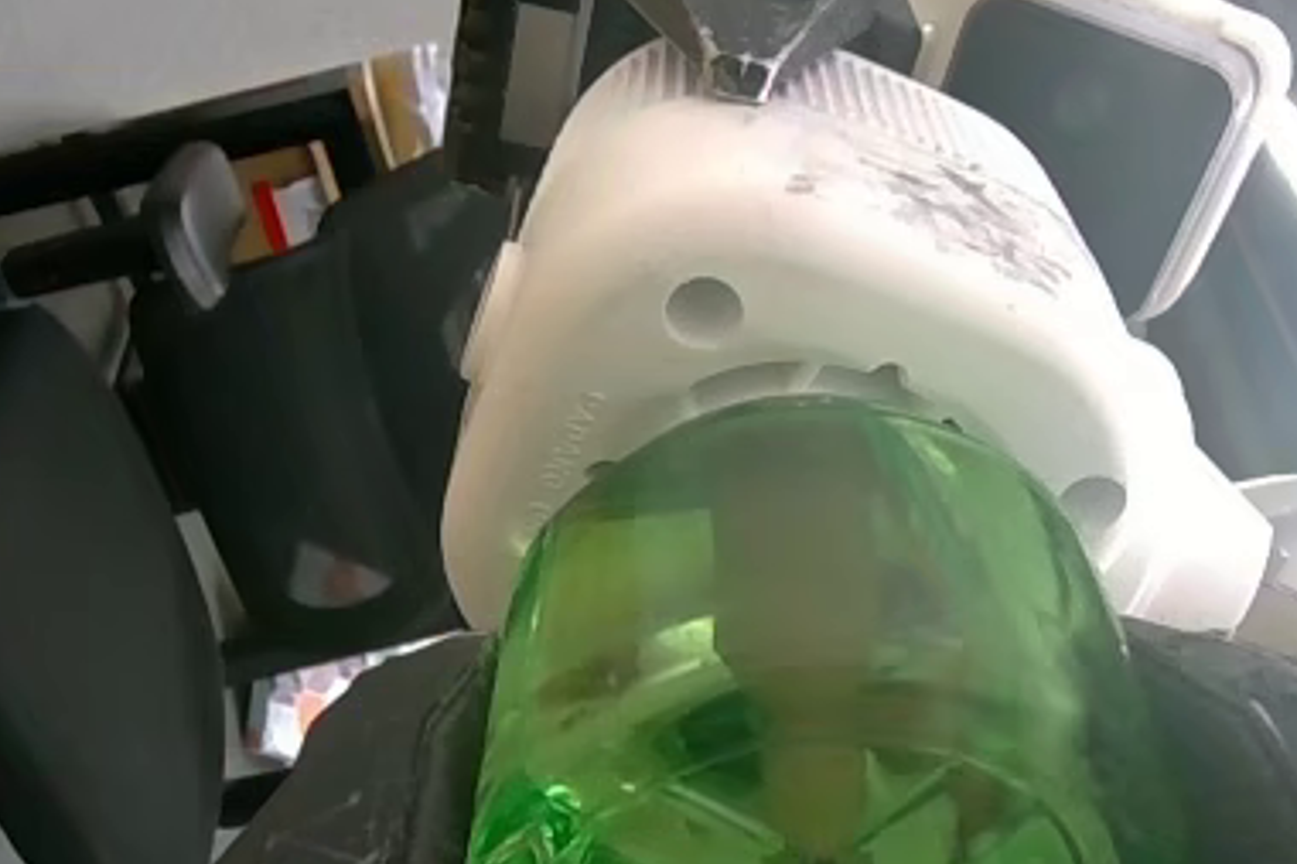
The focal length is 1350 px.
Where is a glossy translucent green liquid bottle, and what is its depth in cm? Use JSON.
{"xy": [831, 838], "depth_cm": 7.8}
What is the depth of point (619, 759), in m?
0.074
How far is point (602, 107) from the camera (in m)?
0.110
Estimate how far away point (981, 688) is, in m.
0.074
